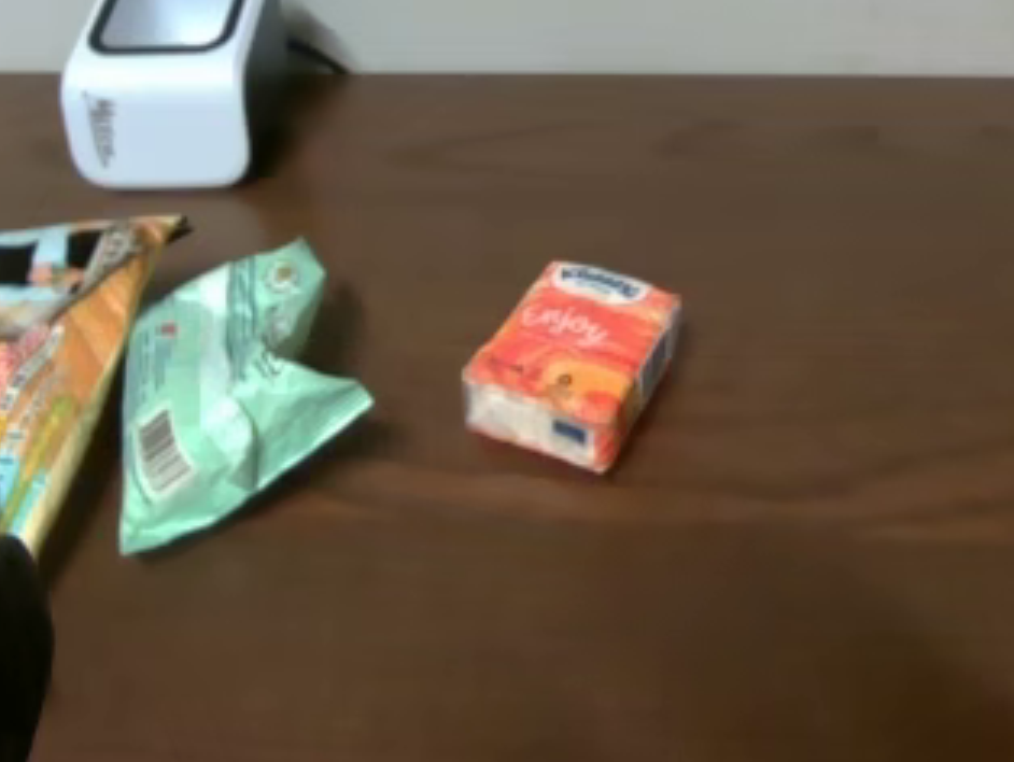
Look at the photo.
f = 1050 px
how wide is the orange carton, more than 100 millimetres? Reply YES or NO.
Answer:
NO
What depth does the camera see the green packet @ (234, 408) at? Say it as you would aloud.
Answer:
three hundred eleven millimetres
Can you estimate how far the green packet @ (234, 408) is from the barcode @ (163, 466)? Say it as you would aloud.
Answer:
twenty-seven millimetres
